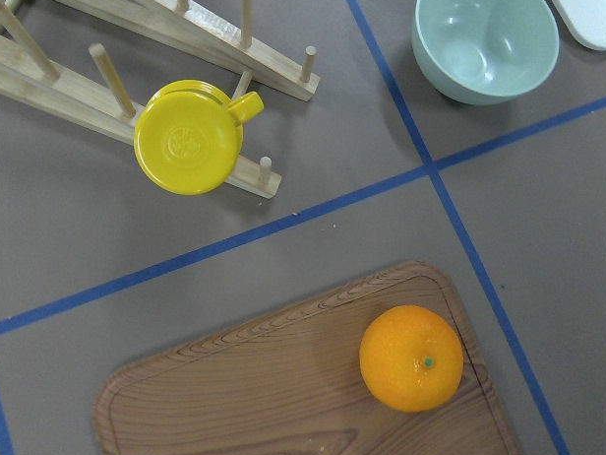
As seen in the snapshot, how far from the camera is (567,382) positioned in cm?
39.7

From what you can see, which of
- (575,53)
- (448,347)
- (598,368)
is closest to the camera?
(448,347)

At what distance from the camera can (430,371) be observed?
31.7 cm

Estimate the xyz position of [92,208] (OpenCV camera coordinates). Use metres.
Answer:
(-0.173, -0.016, 0.377)

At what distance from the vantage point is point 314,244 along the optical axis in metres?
0.40

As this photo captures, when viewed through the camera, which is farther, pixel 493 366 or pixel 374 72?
pixel 374 72

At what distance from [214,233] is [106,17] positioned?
0.22 m

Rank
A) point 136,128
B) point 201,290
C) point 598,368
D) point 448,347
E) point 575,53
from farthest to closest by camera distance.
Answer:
point 575,53
point 598,368
point 201,290
point 448,347
point 136,128

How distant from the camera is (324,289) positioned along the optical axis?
1.268 feet

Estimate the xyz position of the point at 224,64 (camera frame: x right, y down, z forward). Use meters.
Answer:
(-0.070, -0.146, 0.412)

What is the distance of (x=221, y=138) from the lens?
29.6 centimetres

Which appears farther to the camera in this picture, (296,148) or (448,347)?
(296,148)

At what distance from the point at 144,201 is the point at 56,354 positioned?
5.35 inches

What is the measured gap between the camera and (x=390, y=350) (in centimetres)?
32.2

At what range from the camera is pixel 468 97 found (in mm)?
406

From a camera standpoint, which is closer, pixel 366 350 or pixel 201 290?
pixel 366 350

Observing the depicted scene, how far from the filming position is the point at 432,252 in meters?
0.41

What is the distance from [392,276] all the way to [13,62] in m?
0.33

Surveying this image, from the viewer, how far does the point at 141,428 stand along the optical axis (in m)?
0.33

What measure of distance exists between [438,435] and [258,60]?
341 mm

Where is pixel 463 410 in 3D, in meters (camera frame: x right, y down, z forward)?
(0.130, 0.148, 0.367)

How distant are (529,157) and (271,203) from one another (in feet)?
0.84

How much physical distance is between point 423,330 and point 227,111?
0.667 feet
